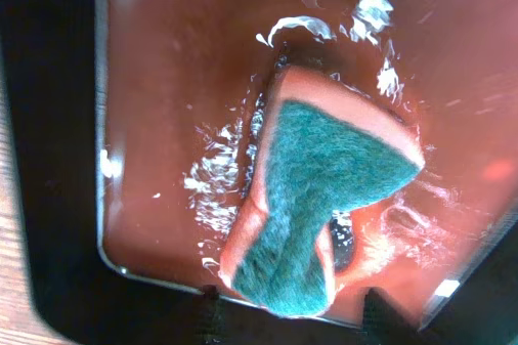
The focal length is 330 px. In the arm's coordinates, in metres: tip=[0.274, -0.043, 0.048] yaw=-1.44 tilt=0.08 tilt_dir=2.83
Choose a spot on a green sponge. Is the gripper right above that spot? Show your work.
Green sponge: at (335, 169)
Where the gripper would land: (292, 238)
Gap right in the picture ≈ 0.013 m
Gap up in the picture ≈ 0.030 m
Picture right, in the arm's axes = (cos(yaw), sin(yaw)) = (cos(-1.44), sin(-1.44)) = (0.130, -0.991)
Picture up, in the arm's axes = (-sin(yaw), cos(yaw)) = (0.991, 0.130)
Move = gap right × picture right + gap up × picture up = 0.013 × (0.130, -0.991) + 0.030 × (0.991, 0.130) = (0.031, -0.009) m
Goal = tip + move = (0.274, -0.043) + (0.031, -0.009) = (0.305, -0.052) m
Length of the move = √(0.031² + (-0.009)²) = 0.032 m
Lined up (within 0.02 m)? 0.032 ≥ 0.02, so no
